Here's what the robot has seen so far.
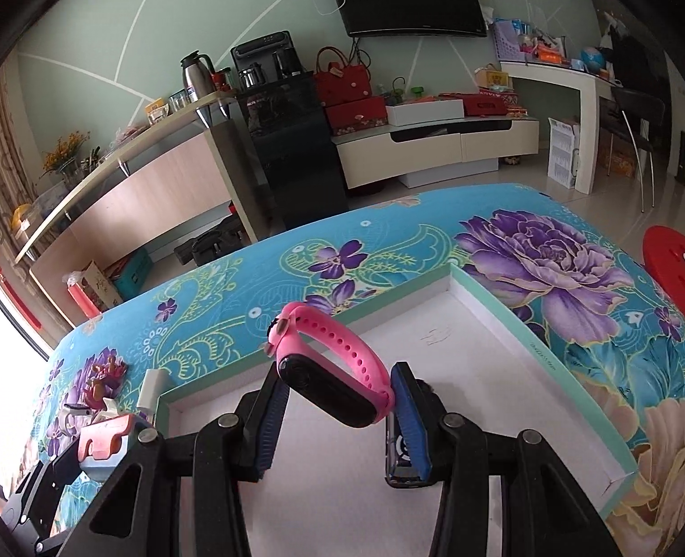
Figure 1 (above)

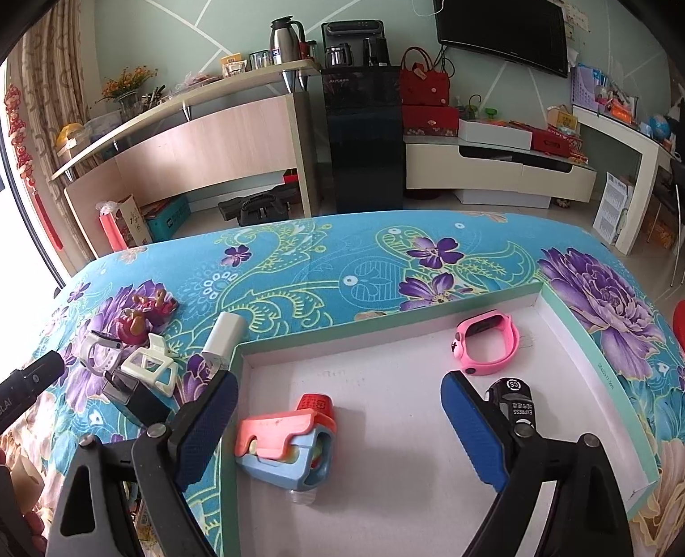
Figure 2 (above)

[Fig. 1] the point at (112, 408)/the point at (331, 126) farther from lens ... the point at (331, 126)
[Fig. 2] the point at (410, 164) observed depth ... 117.7 centimeters
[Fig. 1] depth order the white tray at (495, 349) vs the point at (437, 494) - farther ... the white tray at (495, 349)
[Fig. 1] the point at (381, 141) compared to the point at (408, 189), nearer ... the point at (381, 141)
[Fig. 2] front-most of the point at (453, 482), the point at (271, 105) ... the point at (453, 482)
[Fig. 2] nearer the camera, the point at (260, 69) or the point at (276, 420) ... the point at (276, 420)
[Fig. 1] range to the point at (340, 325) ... 11.6 centimeters
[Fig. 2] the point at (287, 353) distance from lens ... 21.4 centimeters
